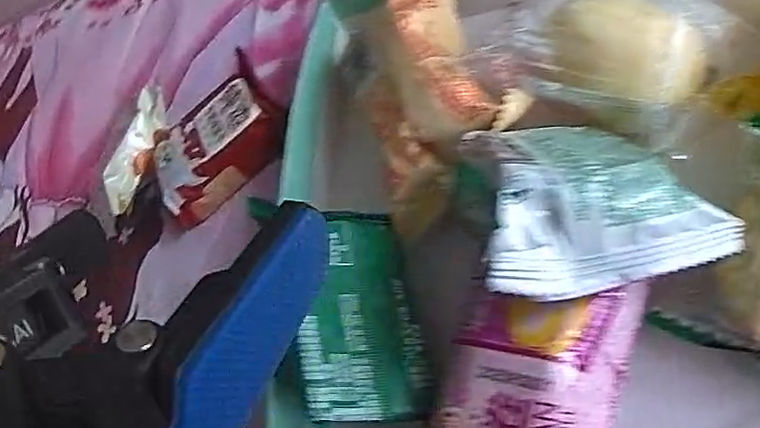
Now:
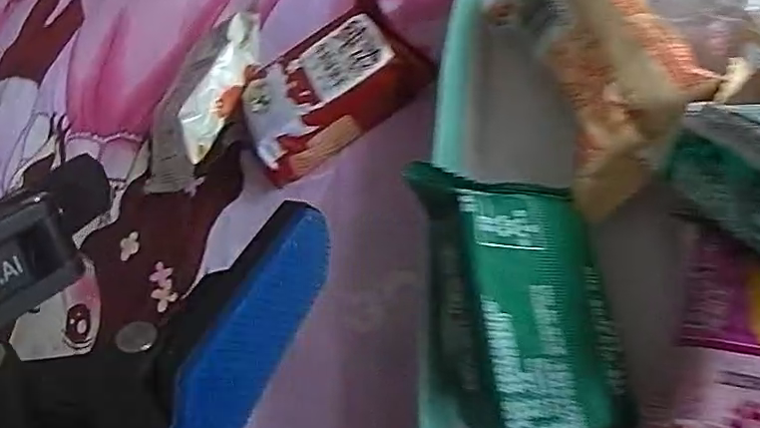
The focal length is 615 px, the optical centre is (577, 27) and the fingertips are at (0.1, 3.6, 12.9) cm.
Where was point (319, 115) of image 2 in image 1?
[207, 167]
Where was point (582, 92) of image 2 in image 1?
[384, 130]
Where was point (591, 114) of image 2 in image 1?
[392, 148]
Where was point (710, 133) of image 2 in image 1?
[470, 158]
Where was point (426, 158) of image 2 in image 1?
[273, 196]
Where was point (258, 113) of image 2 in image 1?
[163, 169]
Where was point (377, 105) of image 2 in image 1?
[254, 154]
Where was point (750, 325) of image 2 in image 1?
[507, 326]
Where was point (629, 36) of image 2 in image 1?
[418, 78]
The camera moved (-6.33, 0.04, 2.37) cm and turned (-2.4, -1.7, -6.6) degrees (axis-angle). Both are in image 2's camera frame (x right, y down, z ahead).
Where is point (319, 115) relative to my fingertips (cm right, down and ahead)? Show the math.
Same point in image 1: (207, 167)
Lens distortion: too large to triangulate
Depth ≈ 20.6 cm
Right of the camera ≈ -9.3 cm
Down from the camera ≈ 3.2 cm
Offset = (right, down, depth) - fingertips = (-9.3, 3.2, 20.6) - (0.1, 3.6, 12.9) = (-9.4, -0.4, 7.7) cm
If I closed now, would that point be between the fingertips? no
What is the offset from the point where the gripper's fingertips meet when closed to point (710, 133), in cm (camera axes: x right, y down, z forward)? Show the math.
Same point in image 1: (470, 158)
Lens distortion: small
Corrected for the turn = (470, 158) rotated by (2.4, 1.7, 6.6) degrees = (477, 119)
Parallax in x = 477 - 710 = -233 px
Pixels from centre = 477 - 577 = -100 px
Depth = (focal length × move right - pixels from centre × move ahead) / parallax = (615 × (-6.33) - (-100) × 2.37) / (-233) = (-3892.95 - (-237)) / (-233) = -3655.95 / (-233) = 15.7 cm
Right of the camera = (x - centre x) × depth / focal length = (710 - 577) × 15.7 / 615 = 3.4 cm
Down from the camera = (y - centre y) × depth / focal length = (133 - 27) × 15.7 / 615 = 2.7 cm
Offset = (right, down, depth) - fingertips = (3.4, 2.7, 15.7) - (0.1, 3.6, 12.9) = (3.3, -0.9, 2.8) cm
If I closed now, would that point be between the fingertips? no
